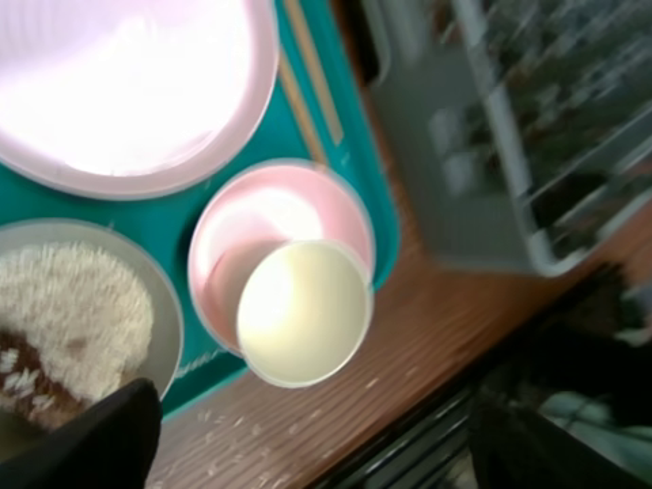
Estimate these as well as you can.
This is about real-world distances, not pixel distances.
Q1. Estimate the distance that separates pixel <223, 288> and pixel <393, 169>. Round it. Use a full sentence.
A1. The distance separating pixel <223, 288> and pixel <393, 169> is roughly 17 centimetres.

Q2. pixel <125, 390> further from lens than pixel <59, 374>
(yes/no)
A2. no

Q3. In this picture, how far from the camera is pixel <611, 401>? Round it. Use a full sentence.
A3. Pixel <611, 401> sits 35 centimetres from the camera.

Q4. Range to pixel <223, 288>? Round it. Use a full sentence.
A4. The estimated depth of pixel <223, 288> from the camera is 26 centimetres.

Q5. So which is further, pixel <393, 169> or pixel <95, 141>? Use a full sentence.
A5. Out of pixel <393, 169> and pixel <95, 141>, the one further from the camera is pixel <393, 169>.

